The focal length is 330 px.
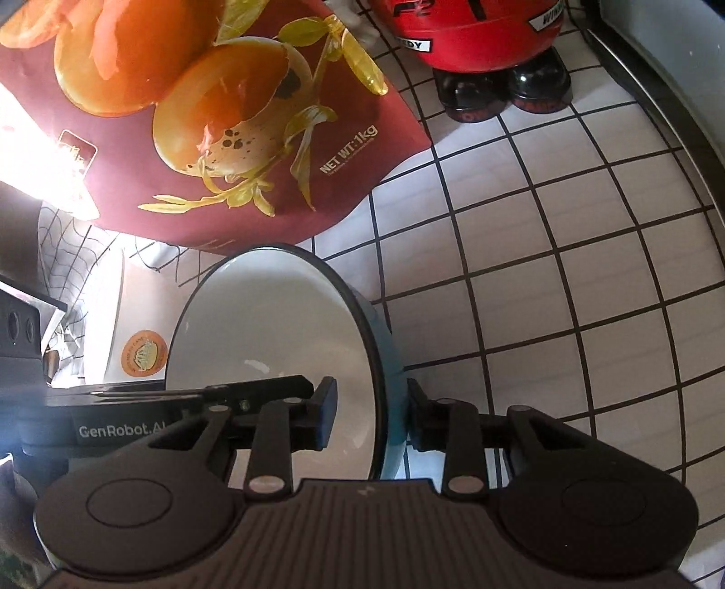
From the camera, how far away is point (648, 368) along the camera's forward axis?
110mm

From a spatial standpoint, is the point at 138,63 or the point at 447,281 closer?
the point at 138,63

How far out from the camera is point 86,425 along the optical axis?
83 millimetres

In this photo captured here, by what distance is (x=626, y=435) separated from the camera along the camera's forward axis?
0.357 ft

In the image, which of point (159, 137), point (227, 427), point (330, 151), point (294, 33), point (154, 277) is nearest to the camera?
point (227, 427)

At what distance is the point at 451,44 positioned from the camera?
0.377 feet

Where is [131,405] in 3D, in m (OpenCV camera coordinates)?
(-0.081, 0.034, 0.095)

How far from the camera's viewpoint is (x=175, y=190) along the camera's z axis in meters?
0.161

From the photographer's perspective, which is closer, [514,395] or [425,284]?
[514,395]

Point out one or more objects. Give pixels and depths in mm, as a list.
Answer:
- checked bench (566,272): 139 mm

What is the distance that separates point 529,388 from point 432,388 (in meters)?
0.048

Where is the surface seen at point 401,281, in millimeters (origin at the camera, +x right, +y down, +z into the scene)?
(20, -15, 185)

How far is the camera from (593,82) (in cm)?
14.0

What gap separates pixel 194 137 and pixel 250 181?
0.041 meters

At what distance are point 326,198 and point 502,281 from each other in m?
0.112

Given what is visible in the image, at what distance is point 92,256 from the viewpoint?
377mm

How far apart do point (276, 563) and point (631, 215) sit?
186mm

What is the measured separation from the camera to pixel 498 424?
0.083m
